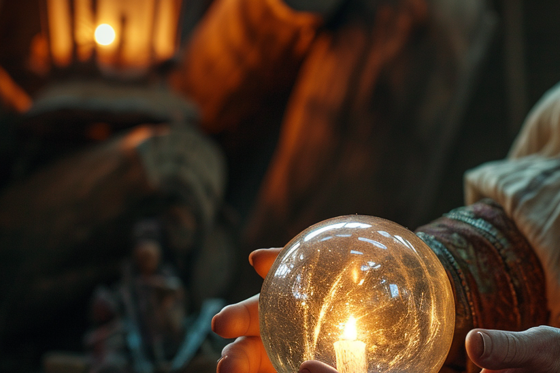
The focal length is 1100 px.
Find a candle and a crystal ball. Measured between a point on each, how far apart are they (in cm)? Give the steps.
Candle: at (351, 354), depth ~ 67.8 cm
Crystal ball: at (358, 305), depth ~ 67.5 cm
Gap across the image ~ 3.1 cm
Depth gap = 67.8 - 67.5 = 0.3 cm
Total distance = sqrt(gap across the image**2 + depth gap**2) = sqrt(3.1**2 + 0.3**2) = 3.1 cm
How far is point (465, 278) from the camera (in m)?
0.854
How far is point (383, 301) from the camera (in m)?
0.674
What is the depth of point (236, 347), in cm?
75.4
